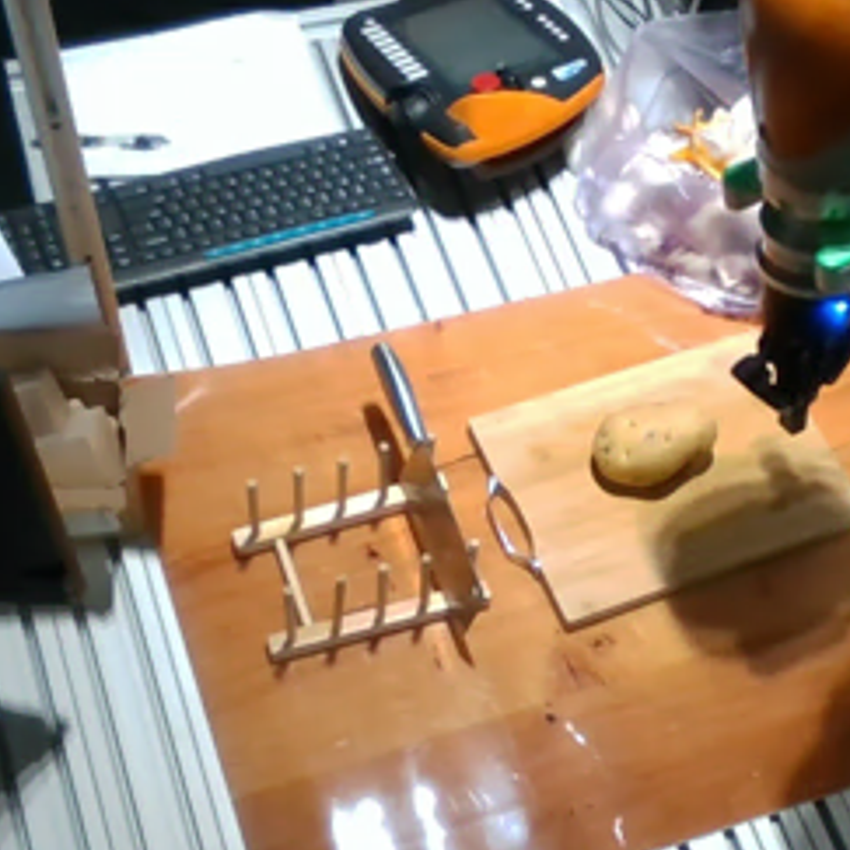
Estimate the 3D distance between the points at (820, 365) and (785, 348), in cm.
5.2
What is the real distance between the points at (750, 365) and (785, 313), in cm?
5.7
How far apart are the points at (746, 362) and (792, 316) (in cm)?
6.0
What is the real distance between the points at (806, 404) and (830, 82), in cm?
35.3
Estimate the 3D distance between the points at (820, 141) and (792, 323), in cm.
18.0
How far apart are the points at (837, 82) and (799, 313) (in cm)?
22.1
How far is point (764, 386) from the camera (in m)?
1.270
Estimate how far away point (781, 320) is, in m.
1.230
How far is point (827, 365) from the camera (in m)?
1.287
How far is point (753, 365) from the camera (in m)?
1.259
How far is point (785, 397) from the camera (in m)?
1.305
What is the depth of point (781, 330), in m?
1.236
